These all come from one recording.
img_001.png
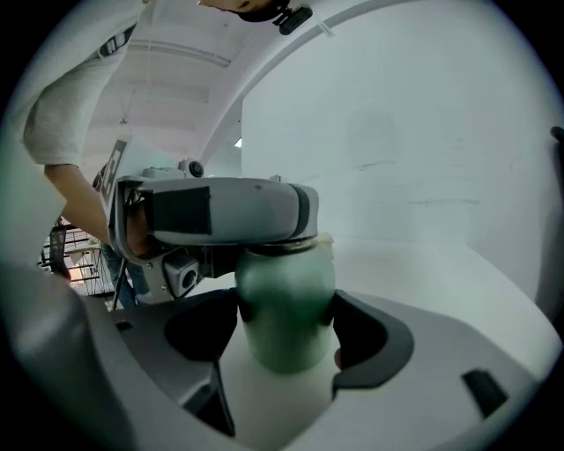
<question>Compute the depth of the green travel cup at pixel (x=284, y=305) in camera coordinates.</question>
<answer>About 7.9 cm.</answer>
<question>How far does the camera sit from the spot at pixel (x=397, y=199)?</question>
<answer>About 38.5 cm.</answer>
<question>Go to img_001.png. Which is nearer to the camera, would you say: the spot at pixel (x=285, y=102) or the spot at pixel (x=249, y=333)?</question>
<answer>The spot at pixel (x=249, y=333).</answer>
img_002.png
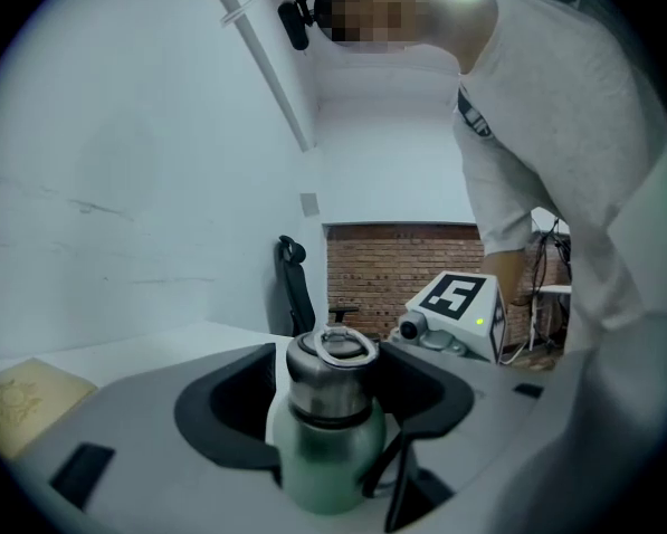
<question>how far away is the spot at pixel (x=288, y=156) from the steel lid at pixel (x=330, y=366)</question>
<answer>About 147.6 cm.</answer>
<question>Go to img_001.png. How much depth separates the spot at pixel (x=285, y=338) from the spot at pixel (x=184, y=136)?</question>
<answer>About 244.0 cm.</answer>
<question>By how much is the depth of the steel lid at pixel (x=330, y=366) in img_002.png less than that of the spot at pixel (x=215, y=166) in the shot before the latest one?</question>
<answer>411.6 cm.</answer>
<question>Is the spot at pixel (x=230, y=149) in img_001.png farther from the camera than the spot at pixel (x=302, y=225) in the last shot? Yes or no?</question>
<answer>Yes.</answer>
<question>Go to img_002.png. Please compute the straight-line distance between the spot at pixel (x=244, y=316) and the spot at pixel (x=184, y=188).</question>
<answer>About 57.1 cm.</answer>
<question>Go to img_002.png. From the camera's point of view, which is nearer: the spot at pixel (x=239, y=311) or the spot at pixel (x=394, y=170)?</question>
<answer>The spot at pixel (x=239, y=311).</answer>
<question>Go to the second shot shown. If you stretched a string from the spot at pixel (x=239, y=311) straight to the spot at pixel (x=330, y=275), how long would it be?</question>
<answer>About 114.7 cm.</answer>
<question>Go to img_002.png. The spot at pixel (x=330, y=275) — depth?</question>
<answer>About 175.4 cm.</answer>
